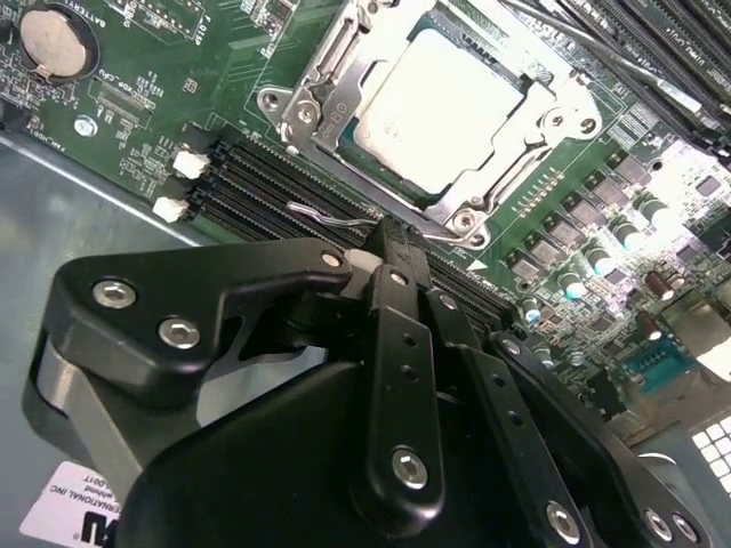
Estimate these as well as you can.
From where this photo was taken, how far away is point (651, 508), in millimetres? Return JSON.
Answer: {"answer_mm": 80}
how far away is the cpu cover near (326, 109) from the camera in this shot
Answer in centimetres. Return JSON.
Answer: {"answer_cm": 15.0}
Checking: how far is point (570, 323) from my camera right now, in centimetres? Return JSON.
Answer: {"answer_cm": 20.4}
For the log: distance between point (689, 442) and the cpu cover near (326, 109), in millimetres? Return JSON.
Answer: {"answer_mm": 197}
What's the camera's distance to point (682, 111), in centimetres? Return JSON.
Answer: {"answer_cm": 14.6}
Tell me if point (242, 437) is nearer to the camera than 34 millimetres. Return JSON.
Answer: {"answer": false}
